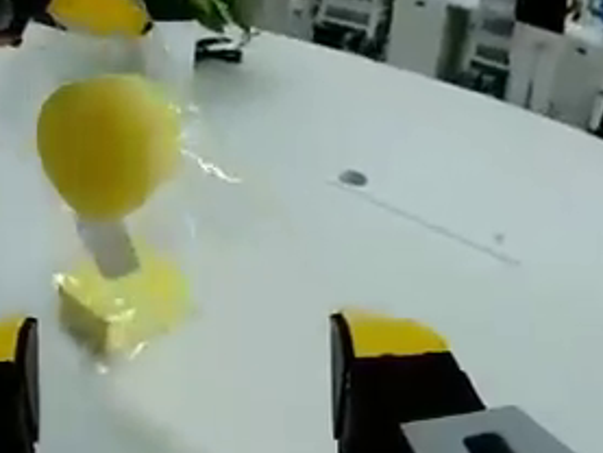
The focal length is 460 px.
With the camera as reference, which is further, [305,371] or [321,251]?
[321,251]

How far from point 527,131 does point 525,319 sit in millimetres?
565

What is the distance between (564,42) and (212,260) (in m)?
2.824

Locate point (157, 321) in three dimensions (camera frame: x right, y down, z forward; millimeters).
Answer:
(-113, 81, 363)

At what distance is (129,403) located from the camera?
306mm

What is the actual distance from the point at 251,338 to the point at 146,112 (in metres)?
0.228

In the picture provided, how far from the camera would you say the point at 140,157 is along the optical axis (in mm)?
223

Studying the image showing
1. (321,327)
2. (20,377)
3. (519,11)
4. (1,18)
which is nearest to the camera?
(20,377)

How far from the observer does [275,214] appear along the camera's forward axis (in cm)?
53.2

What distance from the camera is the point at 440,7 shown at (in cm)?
285.2

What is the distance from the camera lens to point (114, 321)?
323 mm

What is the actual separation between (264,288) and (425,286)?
6.57 inches

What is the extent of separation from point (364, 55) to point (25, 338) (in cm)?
349.5

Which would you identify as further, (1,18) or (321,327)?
(321,327)

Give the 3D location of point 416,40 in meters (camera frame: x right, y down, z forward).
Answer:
(0.874, -1.257, 3.029)

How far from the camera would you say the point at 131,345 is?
1.149 feet

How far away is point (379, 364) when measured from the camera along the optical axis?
92mm

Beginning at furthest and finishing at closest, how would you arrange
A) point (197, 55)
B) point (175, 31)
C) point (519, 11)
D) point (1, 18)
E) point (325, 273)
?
point (519, 11)
point (197, 55)
point (175, 31)
point (325, 273)
point (1, 18)

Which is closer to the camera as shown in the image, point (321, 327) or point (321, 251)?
point (321, 327)

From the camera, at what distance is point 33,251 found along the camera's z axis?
15.93 inches

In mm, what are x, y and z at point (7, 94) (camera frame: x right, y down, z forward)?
(-535, -227, 693)

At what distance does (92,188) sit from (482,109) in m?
0.911

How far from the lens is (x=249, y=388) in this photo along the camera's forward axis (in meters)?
0.340
